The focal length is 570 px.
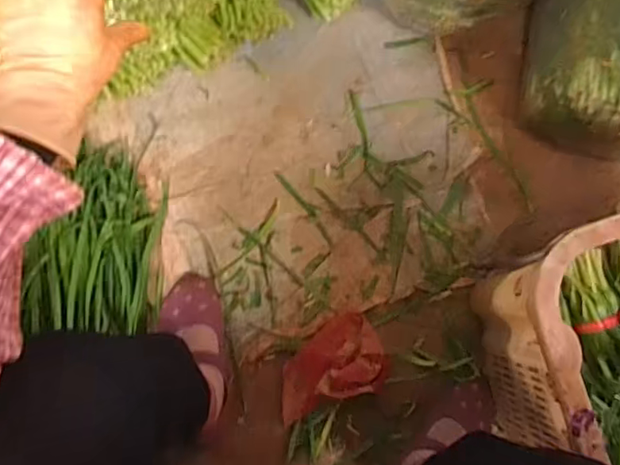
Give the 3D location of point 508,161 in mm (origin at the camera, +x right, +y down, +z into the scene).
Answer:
(323, -115, 916)

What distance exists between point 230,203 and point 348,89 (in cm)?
26.4

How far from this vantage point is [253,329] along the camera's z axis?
2.822ft

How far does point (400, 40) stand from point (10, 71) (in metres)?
0.66

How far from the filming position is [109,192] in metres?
0.84

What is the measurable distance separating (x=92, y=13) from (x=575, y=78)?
0.63m

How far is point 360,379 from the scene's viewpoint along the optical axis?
82.5 cm

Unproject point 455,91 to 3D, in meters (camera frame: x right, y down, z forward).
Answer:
(0.236, -0.229, 0.918)

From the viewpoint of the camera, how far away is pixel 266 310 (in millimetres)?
867

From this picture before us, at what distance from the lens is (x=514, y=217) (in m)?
0.89

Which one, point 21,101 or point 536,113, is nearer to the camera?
point 21,101

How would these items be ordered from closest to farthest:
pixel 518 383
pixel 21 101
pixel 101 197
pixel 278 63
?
pixel 21 101, pixel 518 383, pixel 101 197, pixel 278 63

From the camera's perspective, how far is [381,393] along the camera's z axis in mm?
842

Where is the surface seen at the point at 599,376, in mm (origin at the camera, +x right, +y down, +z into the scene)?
(345, 171, 667)

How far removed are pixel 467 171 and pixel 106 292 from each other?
568 millimetres

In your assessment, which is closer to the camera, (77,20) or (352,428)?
(77,20)

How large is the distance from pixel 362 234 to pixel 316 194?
0.312 feet

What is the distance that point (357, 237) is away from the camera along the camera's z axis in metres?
0.89

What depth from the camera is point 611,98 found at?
731mm

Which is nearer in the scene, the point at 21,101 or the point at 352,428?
the point at 21,101

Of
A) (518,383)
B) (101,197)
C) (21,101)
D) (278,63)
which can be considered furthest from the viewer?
(278,63)

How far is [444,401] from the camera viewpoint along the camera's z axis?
0.83 meters

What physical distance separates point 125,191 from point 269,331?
300 millimetres
